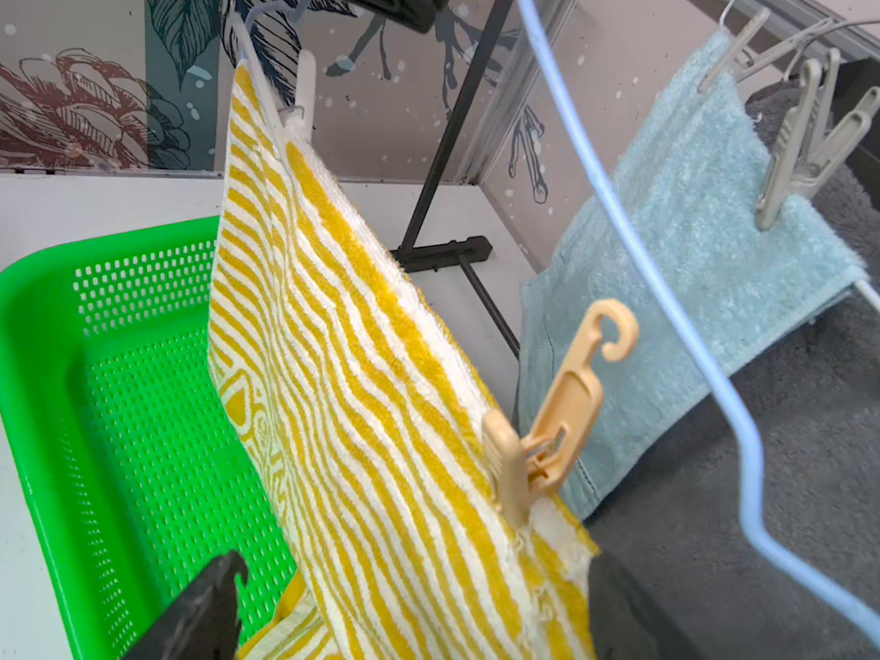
[request] Teleop check — nudging the hand 3.7 cm forward, would it still be short of the tan clothespin at (x=540, y=425)?
[reply] Yes.
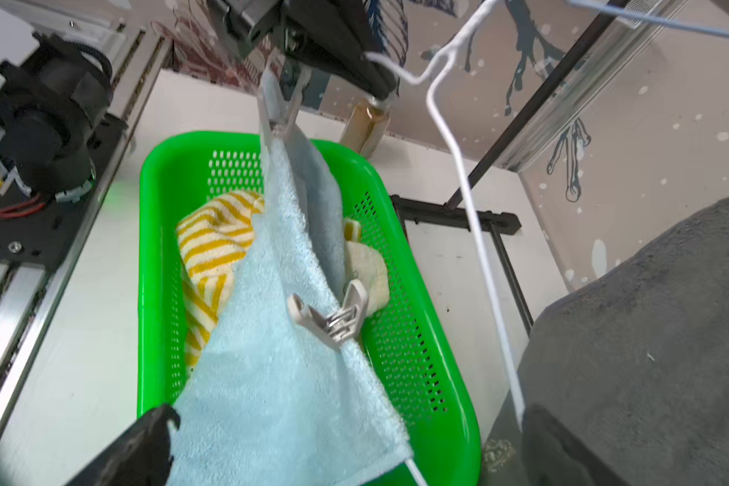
[request] Teleop check — nudging the hand 5 cm forward, would it still be short of the grey clothespin at (x=333, y=323)?
[reply] Yes.
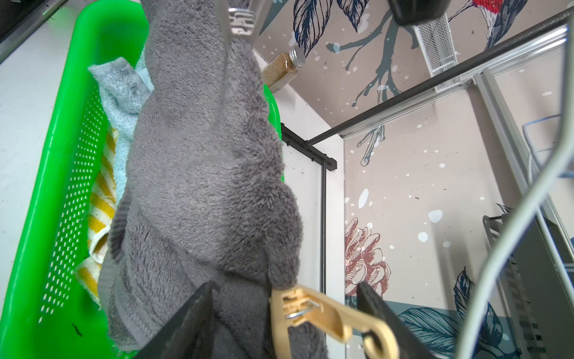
[request] Teleop check — nudging the hand 7 cm forward, would it still be short of the light blue towel at (x=121, y=84)?
[reply] Yes.
